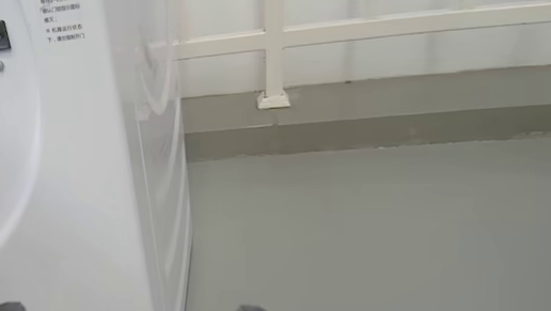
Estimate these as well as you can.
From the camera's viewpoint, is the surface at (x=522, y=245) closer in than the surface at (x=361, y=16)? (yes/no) yes
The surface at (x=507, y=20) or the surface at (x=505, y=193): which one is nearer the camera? surface at (x=505, y=193)
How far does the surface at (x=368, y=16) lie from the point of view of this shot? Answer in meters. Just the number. 1.24
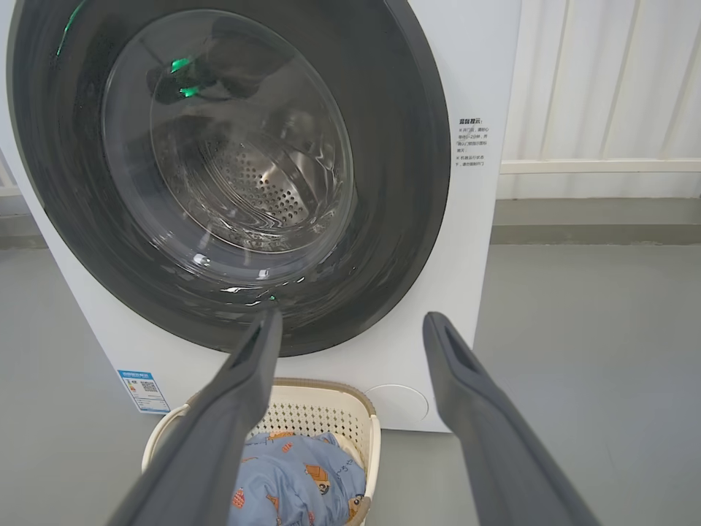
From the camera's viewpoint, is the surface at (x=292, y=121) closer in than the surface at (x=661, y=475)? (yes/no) yes
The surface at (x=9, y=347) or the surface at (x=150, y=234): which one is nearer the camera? surface at (x=150, y=234)
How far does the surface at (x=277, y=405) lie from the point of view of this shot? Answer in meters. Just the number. 0.55
